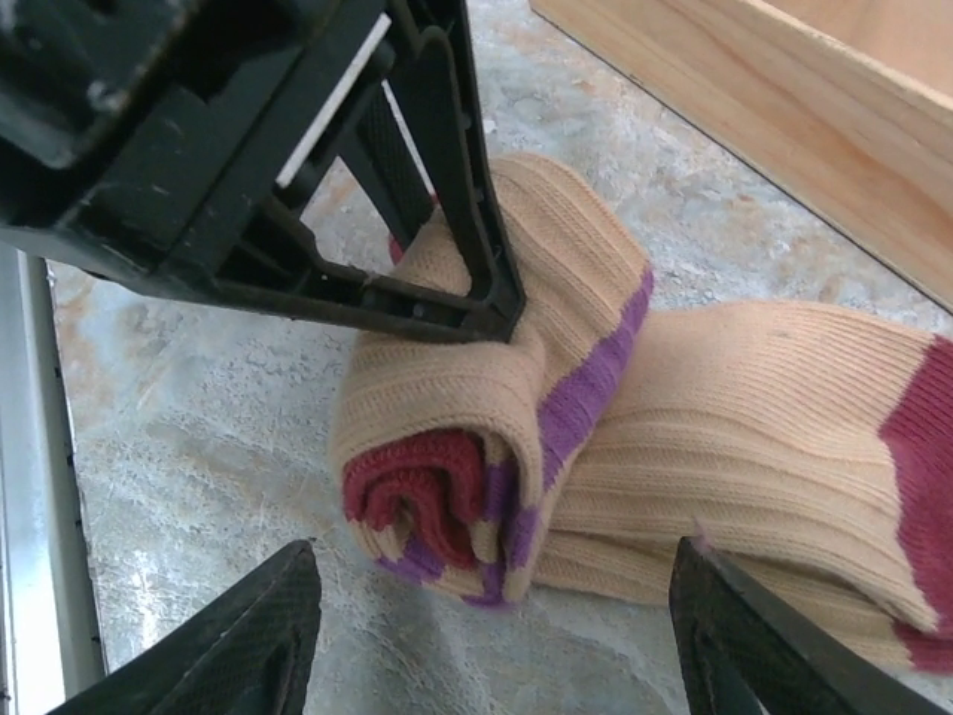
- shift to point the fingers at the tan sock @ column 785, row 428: 2.6 inches to the right; 0.0 inches up
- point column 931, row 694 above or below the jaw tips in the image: below
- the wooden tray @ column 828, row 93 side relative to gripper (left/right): right
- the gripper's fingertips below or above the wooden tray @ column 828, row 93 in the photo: below
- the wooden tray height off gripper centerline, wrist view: 2.7 inches up
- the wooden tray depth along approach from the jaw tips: 5.4 inches
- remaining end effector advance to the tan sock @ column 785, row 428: 1.7 inches
